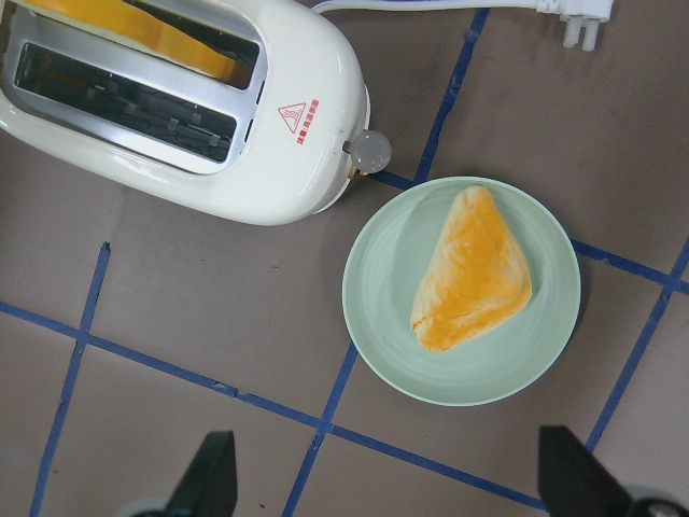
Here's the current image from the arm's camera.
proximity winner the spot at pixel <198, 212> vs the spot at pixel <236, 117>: The spot at pixel <236, 117>
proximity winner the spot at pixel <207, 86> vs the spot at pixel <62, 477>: The spot at pixel <207, 86>
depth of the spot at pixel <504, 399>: 456mm
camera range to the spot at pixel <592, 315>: 439mm
